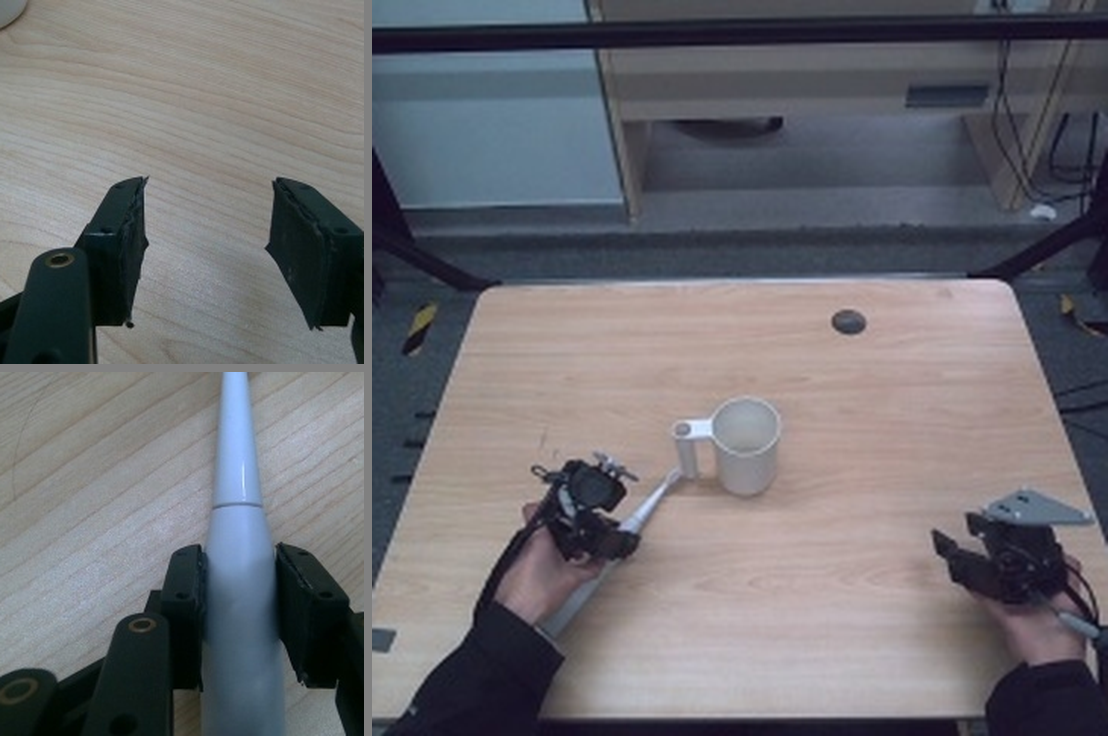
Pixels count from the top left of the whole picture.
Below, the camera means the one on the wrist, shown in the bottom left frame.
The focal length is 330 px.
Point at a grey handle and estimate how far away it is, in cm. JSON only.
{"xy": [240, 592], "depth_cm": 8.3}
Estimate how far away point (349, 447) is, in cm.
11.6
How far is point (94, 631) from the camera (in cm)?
10.9
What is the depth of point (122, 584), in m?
0.11
